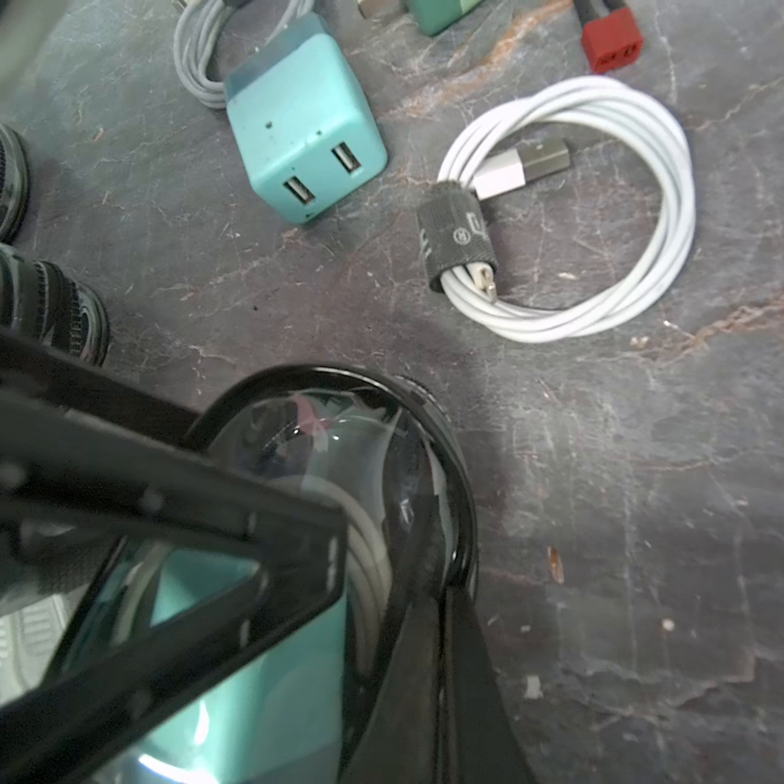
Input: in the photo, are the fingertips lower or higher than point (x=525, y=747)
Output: In the photo, the fingertips appear higher than point (x=525, y=747).
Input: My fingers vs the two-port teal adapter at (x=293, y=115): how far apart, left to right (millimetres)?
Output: It's 43 millimetres to the left.
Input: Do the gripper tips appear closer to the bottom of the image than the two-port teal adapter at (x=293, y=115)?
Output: Yes.
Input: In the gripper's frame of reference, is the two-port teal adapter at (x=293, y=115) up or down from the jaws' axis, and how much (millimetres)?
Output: Go 95 millimetres up.
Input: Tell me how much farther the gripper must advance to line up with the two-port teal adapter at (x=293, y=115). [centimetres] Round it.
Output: Roughly 9 centimetres.
